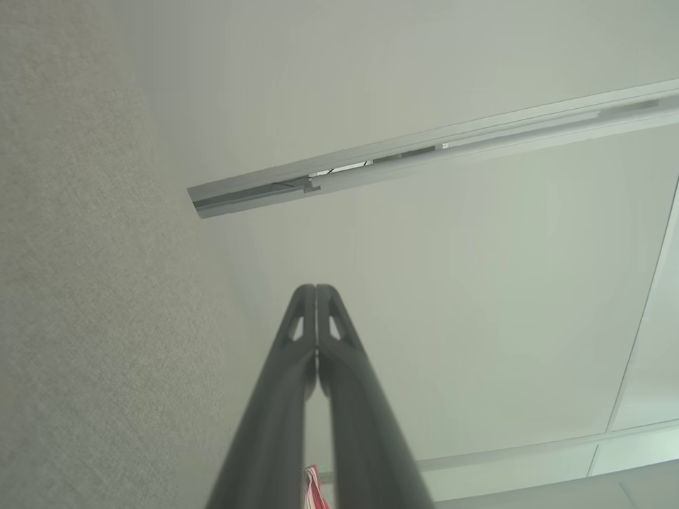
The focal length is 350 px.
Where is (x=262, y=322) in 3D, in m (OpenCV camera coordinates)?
(-0.185, 0.162, 0.832)

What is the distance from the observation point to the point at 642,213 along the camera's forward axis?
2.406 ft

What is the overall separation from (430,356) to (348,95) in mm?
653

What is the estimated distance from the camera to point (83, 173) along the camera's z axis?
20.2 centimetres

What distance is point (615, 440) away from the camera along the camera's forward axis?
1122 mm

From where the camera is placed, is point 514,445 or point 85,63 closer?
point 85,63

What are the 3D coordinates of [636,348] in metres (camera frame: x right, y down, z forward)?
(0.764, 0.244, 0.925)

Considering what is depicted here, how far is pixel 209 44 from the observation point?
1.757 ft

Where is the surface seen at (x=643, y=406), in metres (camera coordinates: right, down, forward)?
(0.894, 0.446, 1.049)

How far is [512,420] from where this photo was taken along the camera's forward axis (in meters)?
1.044

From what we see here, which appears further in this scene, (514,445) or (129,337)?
(514,445)

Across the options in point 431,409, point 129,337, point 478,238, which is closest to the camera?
point 129,337

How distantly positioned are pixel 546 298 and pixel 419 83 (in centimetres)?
57.4

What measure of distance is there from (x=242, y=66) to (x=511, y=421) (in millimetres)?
1143

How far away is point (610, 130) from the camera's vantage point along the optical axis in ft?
2.025

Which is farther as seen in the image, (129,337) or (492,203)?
(492,203)

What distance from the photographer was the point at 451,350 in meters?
0.898

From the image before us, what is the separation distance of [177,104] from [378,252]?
475mm

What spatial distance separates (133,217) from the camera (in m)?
0.246

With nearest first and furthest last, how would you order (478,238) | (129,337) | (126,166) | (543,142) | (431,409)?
(129,337)
(126,166)
(543,142)
(478,238)
(431,409)

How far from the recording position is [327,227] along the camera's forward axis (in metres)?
0.718

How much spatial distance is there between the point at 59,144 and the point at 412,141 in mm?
550

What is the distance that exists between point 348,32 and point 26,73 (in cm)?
48.3
